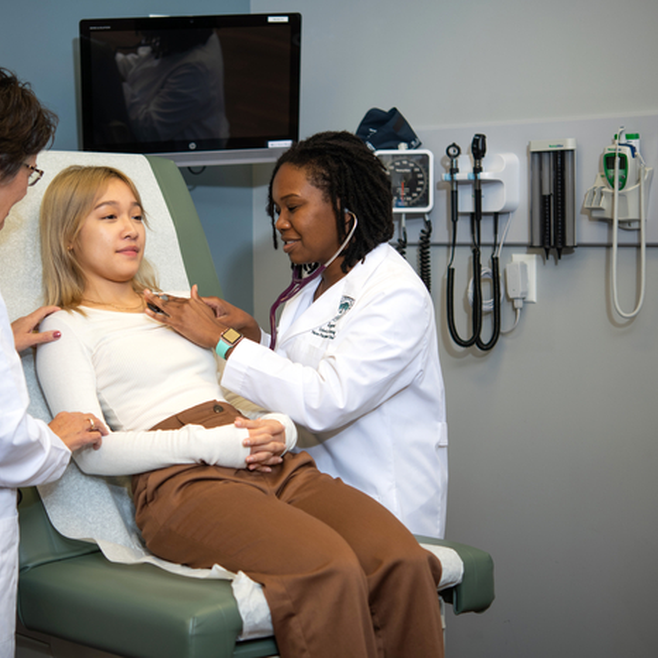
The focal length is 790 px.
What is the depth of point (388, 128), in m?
2.176
